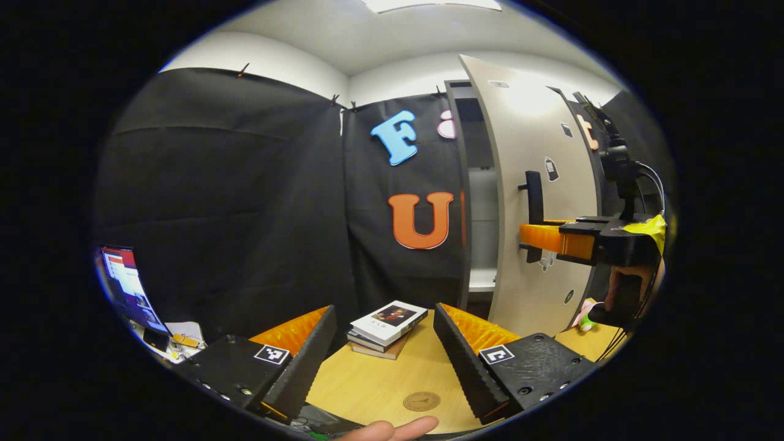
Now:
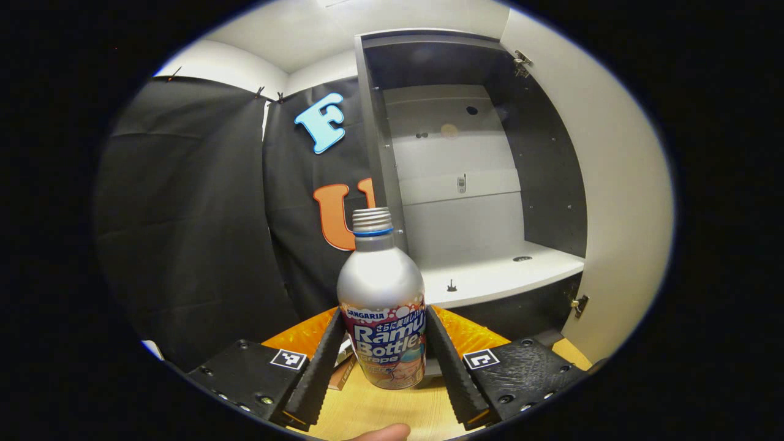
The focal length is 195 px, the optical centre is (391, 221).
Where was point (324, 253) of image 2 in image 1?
[393, 251]
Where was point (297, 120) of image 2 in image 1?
[374, 132]
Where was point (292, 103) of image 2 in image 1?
[366, 113]
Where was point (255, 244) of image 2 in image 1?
[332, 236]
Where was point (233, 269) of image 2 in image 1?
[312, 256]
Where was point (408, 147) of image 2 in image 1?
[474, 177]
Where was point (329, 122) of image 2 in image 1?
[403, 138]
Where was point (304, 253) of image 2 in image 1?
[375, 247]
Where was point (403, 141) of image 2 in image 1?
[471, 169]
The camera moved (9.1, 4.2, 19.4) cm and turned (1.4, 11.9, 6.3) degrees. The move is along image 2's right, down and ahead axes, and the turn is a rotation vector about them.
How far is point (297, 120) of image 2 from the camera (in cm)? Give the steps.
In image 1: (374, 132)
Lens distortion: too large to triangulate
Depth: about 74.0 cm
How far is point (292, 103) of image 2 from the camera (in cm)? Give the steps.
In image 1: (366, 113)
Lens distortion: too large to triangulate
Depth: about 75.0 cm
